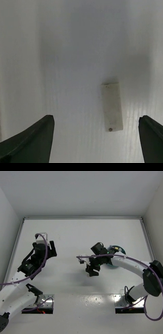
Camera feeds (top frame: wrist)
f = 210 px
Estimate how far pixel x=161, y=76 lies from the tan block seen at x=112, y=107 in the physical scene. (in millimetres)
63 mm
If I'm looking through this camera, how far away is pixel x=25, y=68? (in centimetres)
24.2 cm
